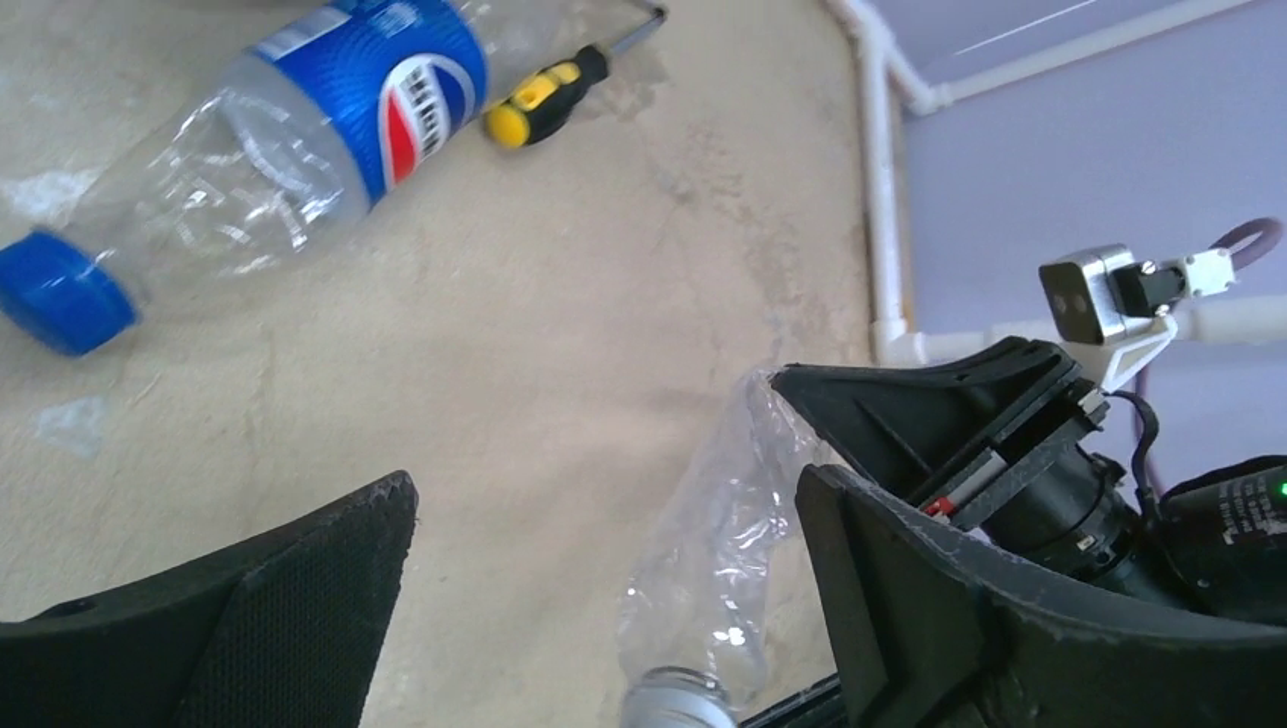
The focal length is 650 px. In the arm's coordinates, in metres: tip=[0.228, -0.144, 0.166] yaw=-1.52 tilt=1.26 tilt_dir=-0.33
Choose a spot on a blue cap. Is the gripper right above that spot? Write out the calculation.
Blue cap: at (64, 302)
Going straight down, the gripper lands at: (319, 496)
Gap right in the image ≈ -0.088 m
Gap up in the image ≈ 0.043 m
Image right, in the arm's axes = (cos(yaw), sin(yaw)) = (cos(-1.52), sin(-1.52)) = (0.051, -0.999)
Image up, in the arm's axes = (-sin(yaw), cos(yaw)) = (0.999, 0.051)
Move = gap right × image right + gap up × image up = -0.088 × (0.051, -0.999) + 0.043 × (0.999, 0.051) = (0.038, 0.090) m
Target = tip + move = (0.228, -0.144) + (0.038, 0.090) = (0.266, -0.054) m
Distance to move = √(0.038² + 0.090²) = 0.098 m
Lined up (within 0.02 m)? 0.098 ≥ 0.02, so no
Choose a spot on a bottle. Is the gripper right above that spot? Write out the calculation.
Bottle: at (337, 105)
Going straight down, the gripper lands at: (319, 496)
Gap right in the image ≈ -0.038 m (measured parallel to the ground, though from here the point appears right of the landing spot)
Gap up in the image ≈ 0.117 m
Image right, in the arm's axes = (cos(yaw), sin(yaw)) = (cos(-1.52), sin(-1.52)) = (0.051, -0.999)
Image up, in the arm's axes = (-sin(yaw), cos(yaw)) = (0.999, 0.051)
Move = gap right × image right + gap up × image up = -0.038 × (0.051, -0.999) + 0.117 × (0.999, 0.051) = (0.115, 0.044) m
Target = tip + move = (0.228, -0.144) + (0.115, 0.044) = (0.343, -0.100) m
Distance to move = √(0.115² + 0.044²) = 0.123 m
Lined up (within 0.02 m)? 0.123 ≥ 0.02, so no
